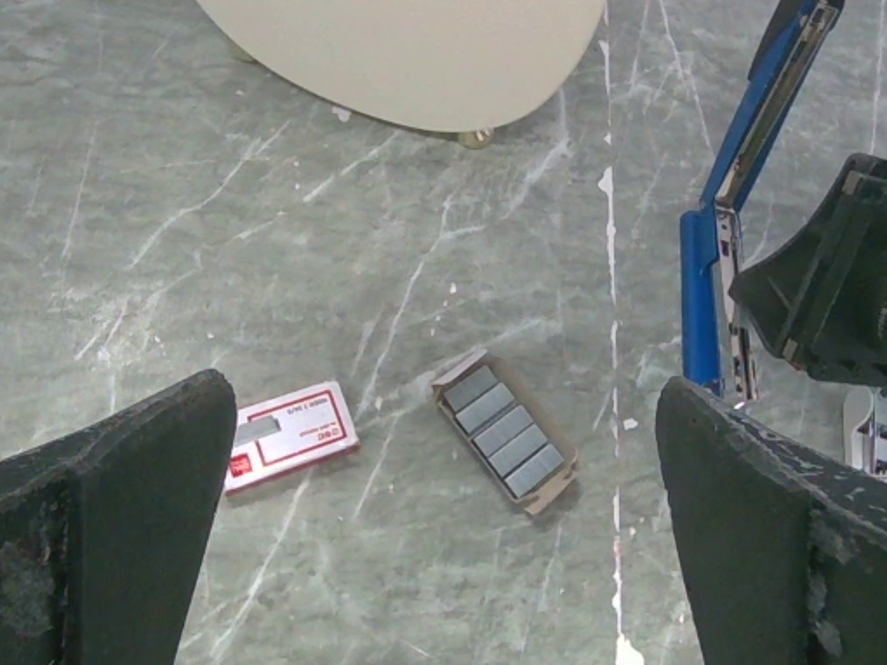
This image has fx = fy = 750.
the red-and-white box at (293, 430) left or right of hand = left
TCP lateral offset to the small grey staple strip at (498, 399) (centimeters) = right 1.9
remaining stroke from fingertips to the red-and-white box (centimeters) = 10.4
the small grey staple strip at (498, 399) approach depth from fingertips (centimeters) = 14.0
